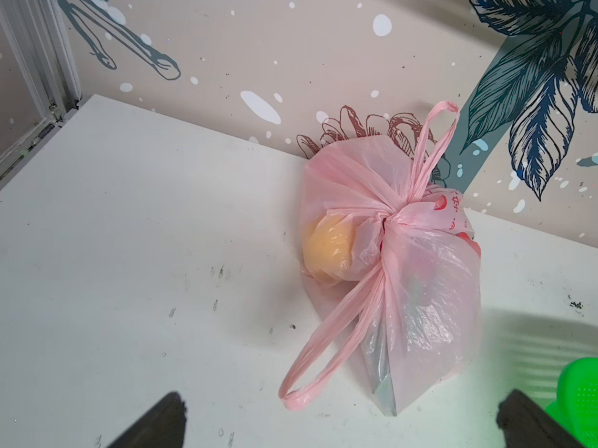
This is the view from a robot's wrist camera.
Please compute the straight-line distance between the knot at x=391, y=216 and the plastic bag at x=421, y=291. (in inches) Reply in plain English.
The actual distance between the knot at x=391, y=216 and the plastic bag at x=421, y=291 is close to 3.2 inches.
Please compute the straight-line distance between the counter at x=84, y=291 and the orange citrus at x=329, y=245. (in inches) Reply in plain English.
The actual distance between the counter at x=84, y=291 and the orange citrus at x=329, y=245 is close to 9.5 inches.
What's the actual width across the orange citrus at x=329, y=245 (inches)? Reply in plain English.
The physical width of the orange citrus at x=329, y=245 comes out to 2.1 inches.
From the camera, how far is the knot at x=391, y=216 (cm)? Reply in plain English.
Measured from the camera, the knot at x=391, y=216 is 34.4 centimeters away.
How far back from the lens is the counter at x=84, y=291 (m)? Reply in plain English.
The counter at x=84, y=291 sits 0.308 meters from the camera.
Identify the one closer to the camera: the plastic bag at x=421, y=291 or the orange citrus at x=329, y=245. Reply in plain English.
Between the plastic bag at x=421, y=291 and the orange citrus at x=329, y=245, the one closer to the camera is the plastic bag.
